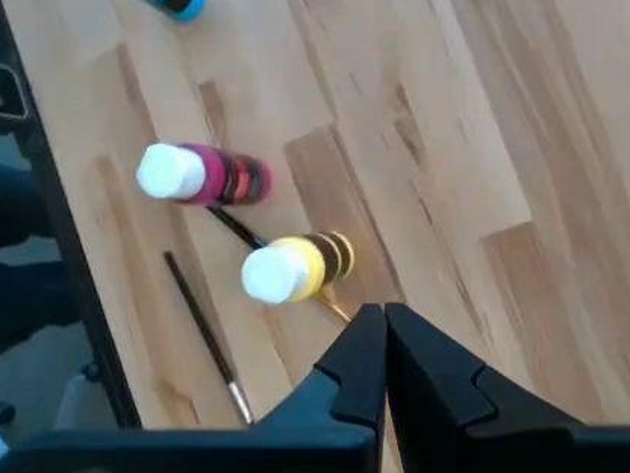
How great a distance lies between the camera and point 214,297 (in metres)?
0.356

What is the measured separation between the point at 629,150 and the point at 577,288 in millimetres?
83

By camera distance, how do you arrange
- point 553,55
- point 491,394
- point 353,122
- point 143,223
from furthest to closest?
point 143,223
point 353,122
point 553,55
point 491,394

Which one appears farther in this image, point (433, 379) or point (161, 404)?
point (161, 404)

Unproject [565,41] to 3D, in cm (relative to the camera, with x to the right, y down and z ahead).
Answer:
(14.4, -11.2, 27.0)

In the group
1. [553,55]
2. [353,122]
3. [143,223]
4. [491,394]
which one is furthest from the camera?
[143,223]

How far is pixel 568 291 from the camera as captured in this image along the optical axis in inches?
10.93

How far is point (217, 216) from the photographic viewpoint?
0.349 meters

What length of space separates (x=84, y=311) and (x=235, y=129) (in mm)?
191

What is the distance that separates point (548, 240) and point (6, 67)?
0.411 meters

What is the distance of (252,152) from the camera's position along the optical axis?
34.0cm

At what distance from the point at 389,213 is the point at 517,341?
110 mm

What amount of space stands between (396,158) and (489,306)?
4.27 inches

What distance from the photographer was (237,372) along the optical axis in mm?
354

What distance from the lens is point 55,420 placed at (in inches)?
59.74

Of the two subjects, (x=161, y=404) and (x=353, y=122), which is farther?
(x=161, y=404)

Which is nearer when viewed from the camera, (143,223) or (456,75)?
(456,75)

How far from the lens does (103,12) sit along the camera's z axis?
0.374 metres

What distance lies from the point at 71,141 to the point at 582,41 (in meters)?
0.364

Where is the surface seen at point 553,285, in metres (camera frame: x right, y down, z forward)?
(0.141, 0.029, 0.280)

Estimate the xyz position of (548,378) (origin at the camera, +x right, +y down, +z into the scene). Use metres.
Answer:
(0.140, 0.085, 0.284)

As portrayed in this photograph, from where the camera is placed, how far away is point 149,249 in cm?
37.3

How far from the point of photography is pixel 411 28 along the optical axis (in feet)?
0.981
